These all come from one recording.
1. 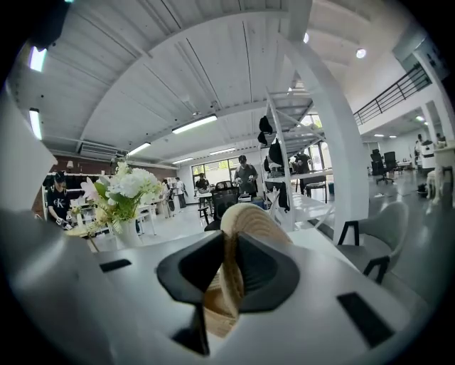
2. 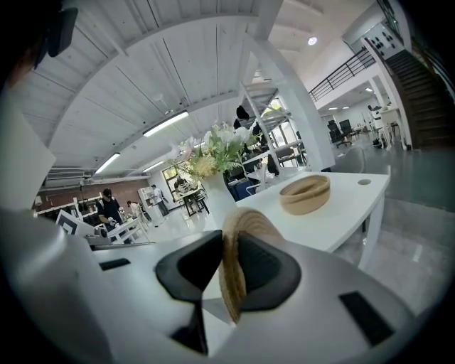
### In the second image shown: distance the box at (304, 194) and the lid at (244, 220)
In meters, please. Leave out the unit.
0.31

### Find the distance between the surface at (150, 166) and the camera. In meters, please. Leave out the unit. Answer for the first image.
4.68

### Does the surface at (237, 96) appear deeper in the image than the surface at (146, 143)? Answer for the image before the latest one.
No.

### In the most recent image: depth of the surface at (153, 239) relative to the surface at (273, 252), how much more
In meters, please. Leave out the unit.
2.40

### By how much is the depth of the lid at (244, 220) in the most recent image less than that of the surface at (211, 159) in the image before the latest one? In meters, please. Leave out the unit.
4.72

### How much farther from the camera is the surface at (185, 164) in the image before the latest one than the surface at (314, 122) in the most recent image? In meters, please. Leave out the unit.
4.18

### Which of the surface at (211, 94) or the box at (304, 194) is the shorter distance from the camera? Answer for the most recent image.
box at (304, 194)

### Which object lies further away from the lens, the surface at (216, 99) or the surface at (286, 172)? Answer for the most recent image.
surface at (216, 99)

